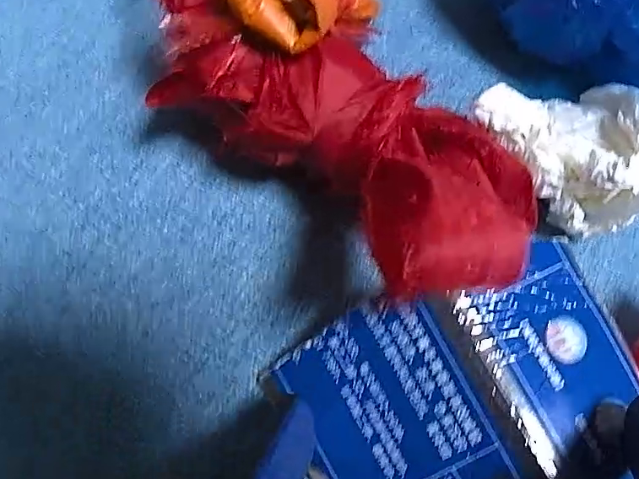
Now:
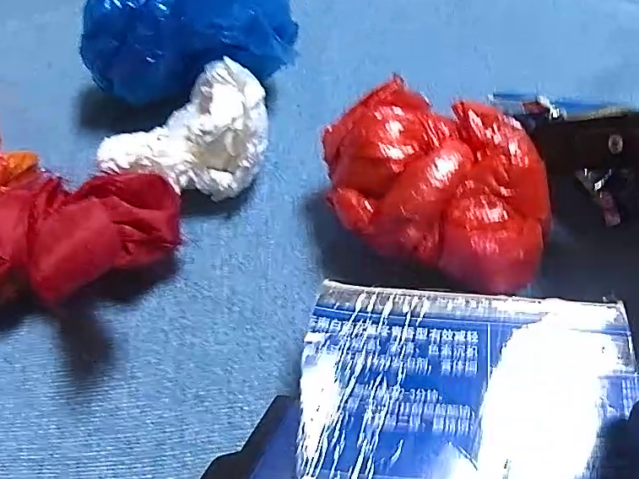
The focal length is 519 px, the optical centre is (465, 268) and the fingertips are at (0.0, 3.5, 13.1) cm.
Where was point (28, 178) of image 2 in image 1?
[357, 29]
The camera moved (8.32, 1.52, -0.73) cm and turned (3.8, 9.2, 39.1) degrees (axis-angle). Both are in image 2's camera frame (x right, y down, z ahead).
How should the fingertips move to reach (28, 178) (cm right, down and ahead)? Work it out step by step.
In image 1: (357, 29)
Lens distortion: too large to triangulate
Depth ≈ 14.8 cm
Right of the camera ≈ -17.2 cm
Down from the camera ≈ -3.6 cm
From the fingertips = (right, down, depth) - fingertips = (-17.2, -3.6, 14.8) - (0.0, 3.5, 13.1) = (-17.2, -7.1, 1.7) cm
If I closed now, would that point be between the fingertips? no
